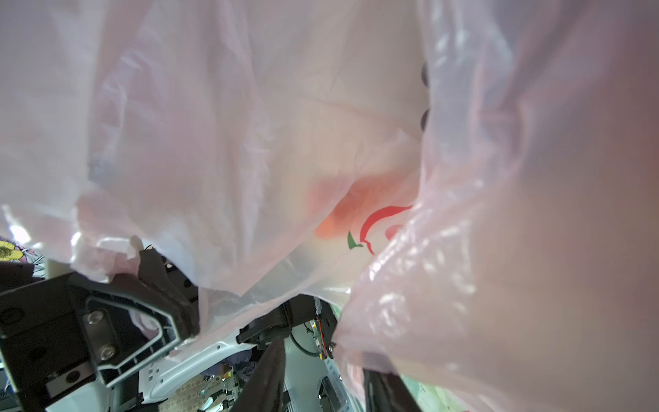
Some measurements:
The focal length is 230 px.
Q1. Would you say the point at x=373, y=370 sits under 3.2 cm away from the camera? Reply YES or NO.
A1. NO

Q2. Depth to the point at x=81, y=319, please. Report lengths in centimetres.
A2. 12.7 cm

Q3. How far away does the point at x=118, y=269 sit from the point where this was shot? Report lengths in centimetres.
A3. 11.8 cm

